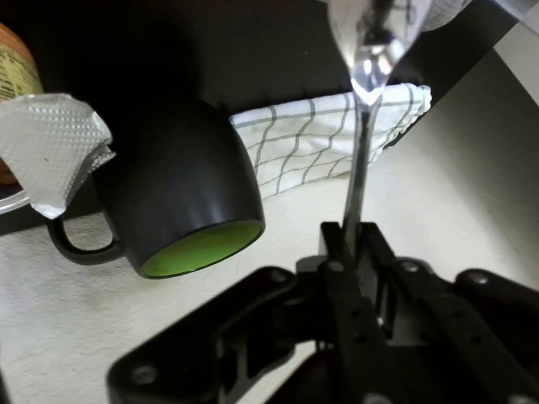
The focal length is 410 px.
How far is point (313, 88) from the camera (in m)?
0.355
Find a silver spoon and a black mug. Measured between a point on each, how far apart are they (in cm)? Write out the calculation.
Silver spoon: pixel (375, 26), depth ≈ 13.0 cm
Black mug: pixel (176, 184), depth ≈ 23.5 cm
Gap in the image plane ≈ 9.8 cm
Depth gap = 23.5 - 13.0 = 10.5 cm
Distance = sqrt(gap in the image plane^2 + depth gap^2) = sqrt(9.8^2 + 10.5^2) = 14.4 cm
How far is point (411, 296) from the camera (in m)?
0.109
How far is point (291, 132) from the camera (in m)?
0.382
